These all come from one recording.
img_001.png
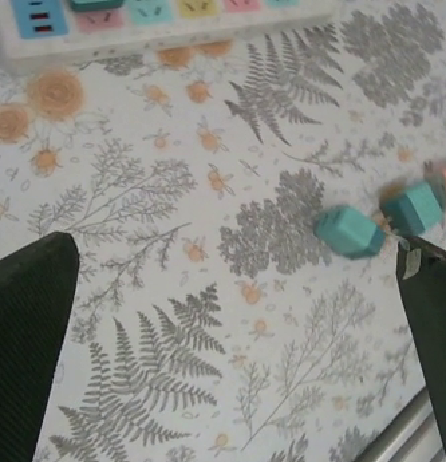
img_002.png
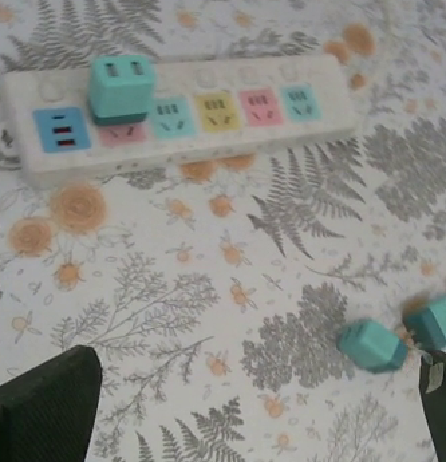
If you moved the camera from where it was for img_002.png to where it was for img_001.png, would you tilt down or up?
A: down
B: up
A
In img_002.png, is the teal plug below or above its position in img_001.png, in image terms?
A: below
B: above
A
